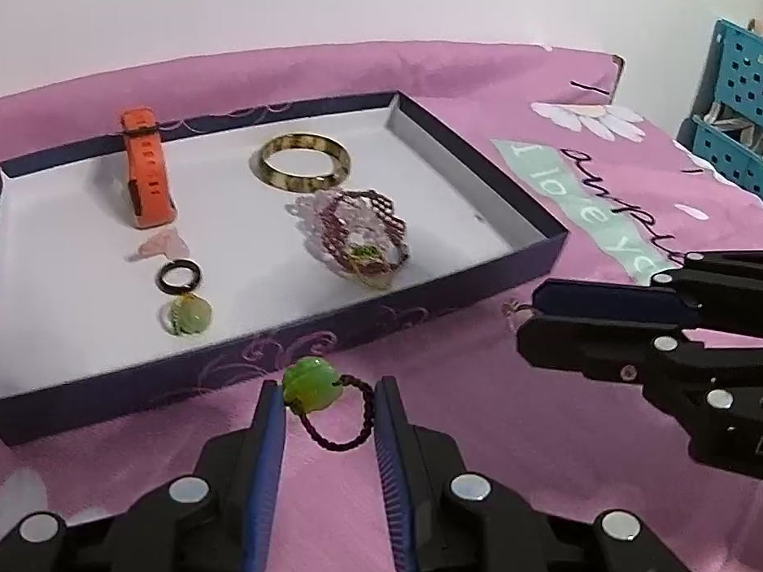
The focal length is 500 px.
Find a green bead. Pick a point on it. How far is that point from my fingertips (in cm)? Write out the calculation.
Where the fingertips would meet: pixel (325, 397), depth ~ 13.1 cm
Green bead: pixel (311, 386), depth ~ 12.3 cm
Ahead = object depth - fingertip depth = 12.3 - 13.1 = -0.8 cm
Right of the fingertips ~ -0.4 cm
Down from the fingertips ~ -0.5 cm
Distance = sqrt(ahead**2 + right**2 + down**2) = sqrt((-0.8)**2 + (-0.4)**2 + (-0.5)**2) = 1.0 cm
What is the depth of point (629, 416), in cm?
20.2
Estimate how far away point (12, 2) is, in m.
0.28
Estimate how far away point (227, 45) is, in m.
0.38
